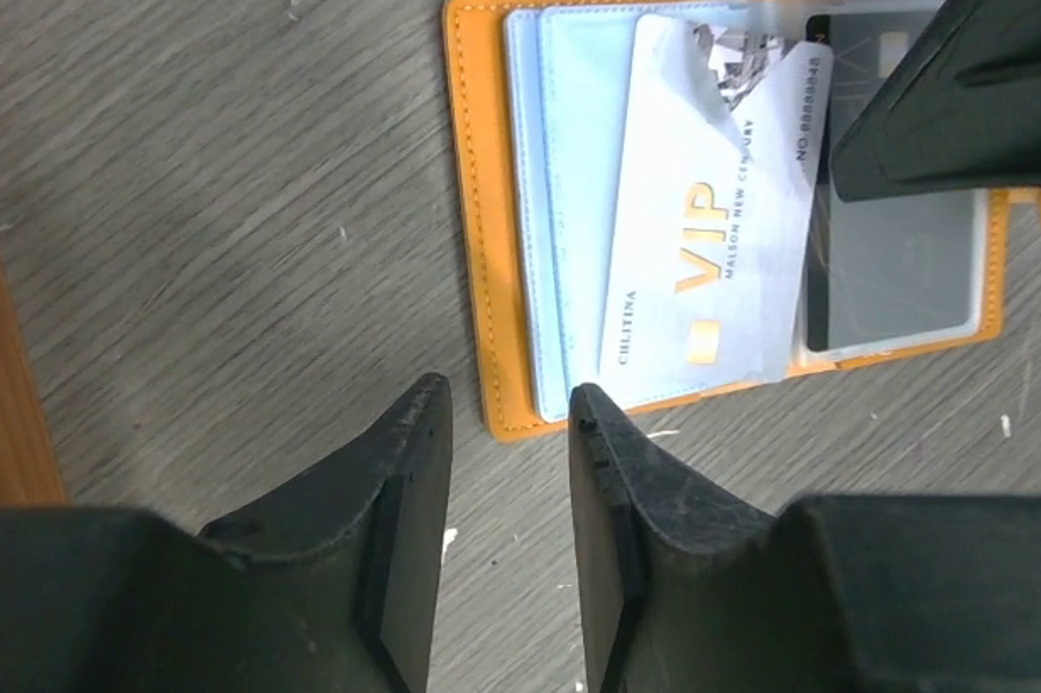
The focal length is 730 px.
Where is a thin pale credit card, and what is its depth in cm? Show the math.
Pixel: (725, 88)
Edges: (694, 390), (735, 31)
Size in pixels = √((735 − 694)² + (390 − 31)²) = 361 px
Actual size ≈ 8.7 cm
Distance from the camera = focal length × actual size ÷ size in pixels = 730 × 8.7 ÷ 361 = 17.6 cm
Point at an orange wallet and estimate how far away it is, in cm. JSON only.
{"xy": [475, 10], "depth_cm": 15.6}
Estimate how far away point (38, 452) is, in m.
0.15
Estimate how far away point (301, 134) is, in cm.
15.6
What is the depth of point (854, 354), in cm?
19.9
